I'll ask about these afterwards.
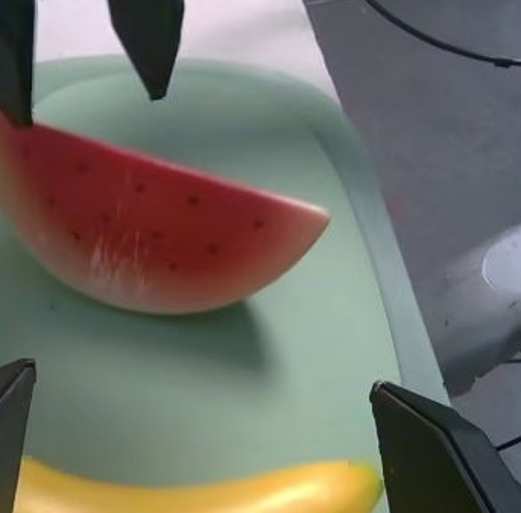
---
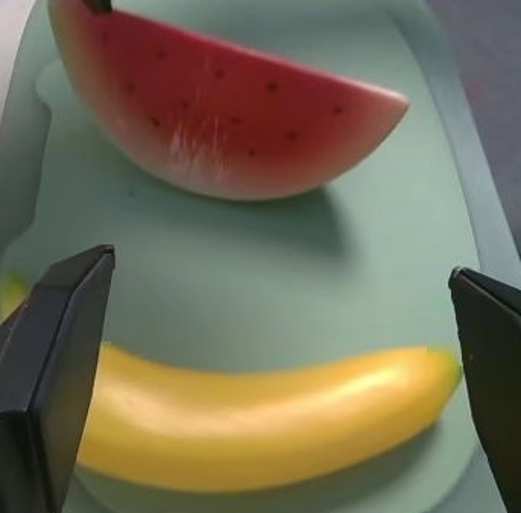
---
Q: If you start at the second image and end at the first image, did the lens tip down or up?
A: up
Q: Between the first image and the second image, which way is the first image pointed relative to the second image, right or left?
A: right
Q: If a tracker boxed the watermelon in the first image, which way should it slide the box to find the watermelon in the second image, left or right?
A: right
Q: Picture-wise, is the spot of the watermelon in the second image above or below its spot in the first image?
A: above
